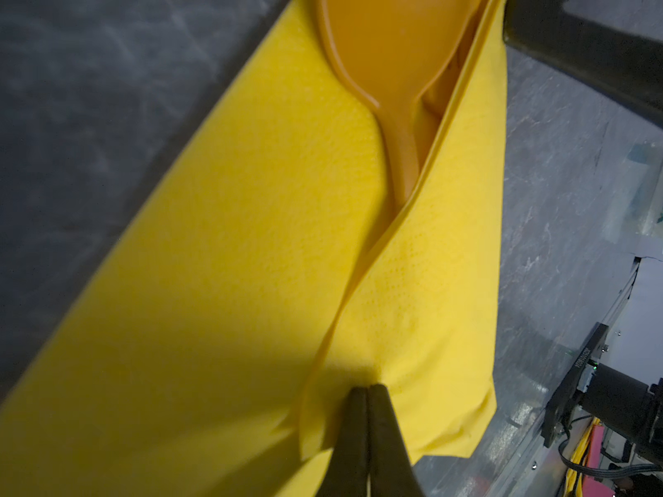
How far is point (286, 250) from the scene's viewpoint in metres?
0.068

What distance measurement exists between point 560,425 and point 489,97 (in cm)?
38.9

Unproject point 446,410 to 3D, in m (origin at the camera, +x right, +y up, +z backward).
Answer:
(0.052, -0.068, -0.122)

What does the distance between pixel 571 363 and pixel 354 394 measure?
369mm

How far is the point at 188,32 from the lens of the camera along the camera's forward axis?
0.165 feet

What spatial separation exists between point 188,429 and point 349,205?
6.2 cm

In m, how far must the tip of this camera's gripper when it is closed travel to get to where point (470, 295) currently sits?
0.059

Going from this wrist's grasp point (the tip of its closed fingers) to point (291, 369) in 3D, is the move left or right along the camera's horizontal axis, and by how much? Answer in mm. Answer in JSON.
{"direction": "left", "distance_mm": 21}

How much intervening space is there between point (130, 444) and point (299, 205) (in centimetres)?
5.7

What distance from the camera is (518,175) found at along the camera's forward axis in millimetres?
124

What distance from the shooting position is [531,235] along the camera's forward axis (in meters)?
0.149

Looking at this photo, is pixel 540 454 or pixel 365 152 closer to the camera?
pixel 365 152

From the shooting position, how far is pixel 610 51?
7.2cm

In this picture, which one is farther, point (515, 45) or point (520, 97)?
point (520, 97)

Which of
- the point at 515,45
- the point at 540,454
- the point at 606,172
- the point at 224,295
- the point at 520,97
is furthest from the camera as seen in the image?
the point at 540,454

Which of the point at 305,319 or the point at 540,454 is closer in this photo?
the point at 305,319

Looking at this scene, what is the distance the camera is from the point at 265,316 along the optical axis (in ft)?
0.229

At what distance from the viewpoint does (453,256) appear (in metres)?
0.097

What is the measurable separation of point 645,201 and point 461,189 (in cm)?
48.0

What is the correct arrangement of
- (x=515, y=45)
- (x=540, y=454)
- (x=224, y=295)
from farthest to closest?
(x=540, y=454)
(x=515, y=45)
(x=224, y=295)

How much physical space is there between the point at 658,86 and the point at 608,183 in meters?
0.212

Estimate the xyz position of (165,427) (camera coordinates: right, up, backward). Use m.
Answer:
(-0.035, -0.036, -0.065)

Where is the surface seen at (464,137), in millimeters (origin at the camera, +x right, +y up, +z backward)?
(43, 33, -85)

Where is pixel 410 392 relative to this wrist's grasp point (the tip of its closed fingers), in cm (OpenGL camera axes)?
(2.0, -0.1, -0.9)

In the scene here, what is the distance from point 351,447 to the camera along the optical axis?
0.230ft

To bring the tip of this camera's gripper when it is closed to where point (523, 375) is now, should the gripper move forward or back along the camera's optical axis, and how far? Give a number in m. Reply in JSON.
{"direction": "forward", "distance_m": 0.111}

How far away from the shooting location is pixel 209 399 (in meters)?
0.068
